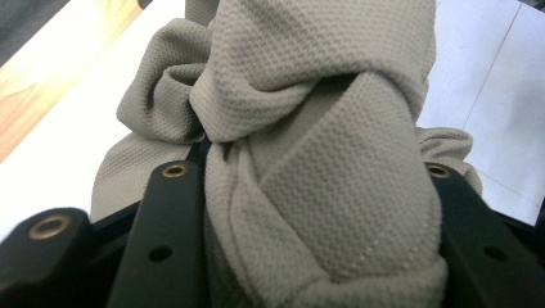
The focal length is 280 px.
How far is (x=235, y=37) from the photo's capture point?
7.0 centimetres

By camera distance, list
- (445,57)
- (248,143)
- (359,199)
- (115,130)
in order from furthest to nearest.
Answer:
(445,57), (115,130), (248,143), (359,199)

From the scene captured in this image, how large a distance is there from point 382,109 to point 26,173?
340 millimetres

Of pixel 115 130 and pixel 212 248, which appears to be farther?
pixel 115 130

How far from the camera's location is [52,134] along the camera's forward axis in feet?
0.933

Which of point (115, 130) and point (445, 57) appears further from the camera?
point (445, 57)

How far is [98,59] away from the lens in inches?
12.28

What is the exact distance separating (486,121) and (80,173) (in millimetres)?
452

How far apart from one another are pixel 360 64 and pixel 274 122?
2.6 cm

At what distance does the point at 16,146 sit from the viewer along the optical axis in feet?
0.922

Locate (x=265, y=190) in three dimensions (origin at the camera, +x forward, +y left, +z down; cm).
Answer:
(6.7, 0.1, 0.9)

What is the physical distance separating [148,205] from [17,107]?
0.339m

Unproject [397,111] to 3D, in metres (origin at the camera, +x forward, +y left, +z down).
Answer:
(0.064, -0.029, -0.010)

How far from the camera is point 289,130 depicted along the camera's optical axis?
2.82 inches

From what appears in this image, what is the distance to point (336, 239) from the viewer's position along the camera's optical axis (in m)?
0.059

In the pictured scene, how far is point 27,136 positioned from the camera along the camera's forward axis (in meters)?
0.283

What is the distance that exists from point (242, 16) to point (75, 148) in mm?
291

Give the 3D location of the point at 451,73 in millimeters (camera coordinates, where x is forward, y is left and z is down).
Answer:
(337, -220, -97)

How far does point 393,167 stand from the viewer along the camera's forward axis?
0.203 ft

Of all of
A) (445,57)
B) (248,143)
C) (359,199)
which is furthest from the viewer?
(445,57)

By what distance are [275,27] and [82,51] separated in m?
0.350

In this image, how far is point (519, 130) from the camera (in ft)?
1.064

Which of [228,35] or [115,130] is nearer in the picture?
[228,35]
